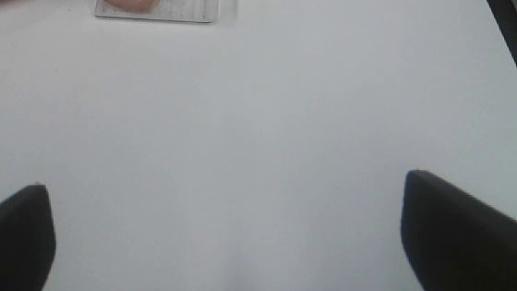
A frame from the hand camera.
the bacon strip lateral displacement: Left: 7.5 cm
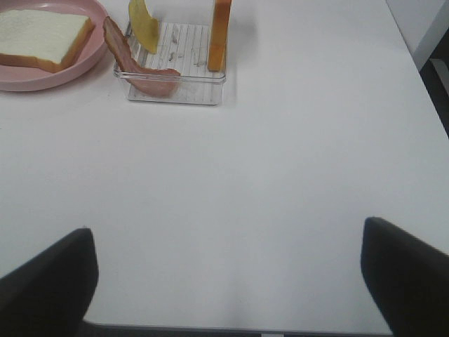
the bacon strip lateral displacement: Left: 11.9 cm
